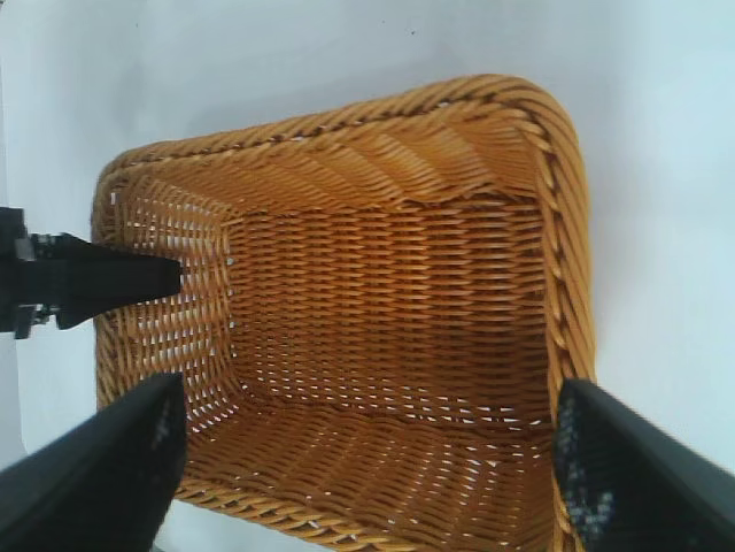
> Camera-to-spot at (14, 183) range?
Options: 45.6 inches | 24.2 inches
24.2 inches
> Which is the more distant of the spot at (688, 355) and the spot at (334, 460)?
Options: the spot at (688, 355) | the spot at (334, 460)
the spot at (334, 460)
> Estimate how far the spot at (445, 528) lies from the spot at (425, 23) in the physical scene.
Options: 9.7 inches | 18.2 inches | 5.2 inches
9.7 inches
